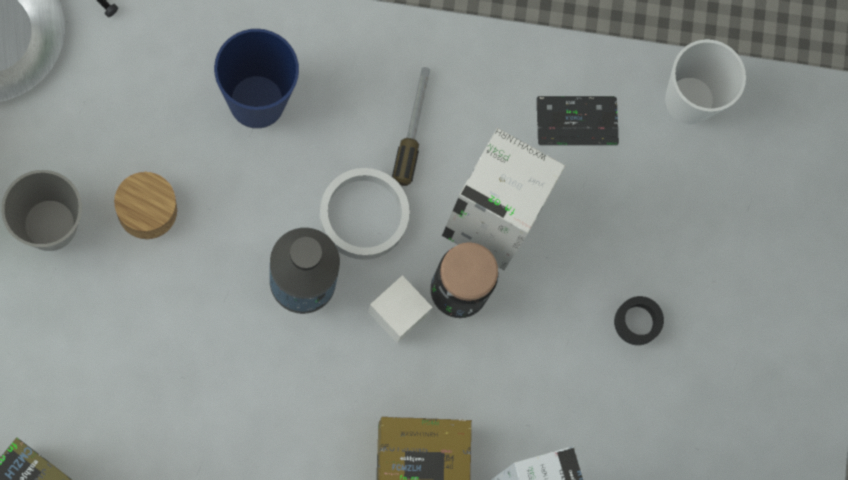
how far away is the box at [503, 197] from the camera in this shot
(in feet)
5.9 ft.
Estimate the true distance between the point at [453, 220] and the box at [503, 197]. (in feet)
0.4 ft.
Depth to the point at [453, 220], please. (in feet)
6.2 ft.
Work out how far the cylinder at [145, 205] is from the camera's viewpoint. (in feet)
6.3 ft.
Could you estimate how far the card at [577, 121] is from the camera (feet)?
6.6 ft.
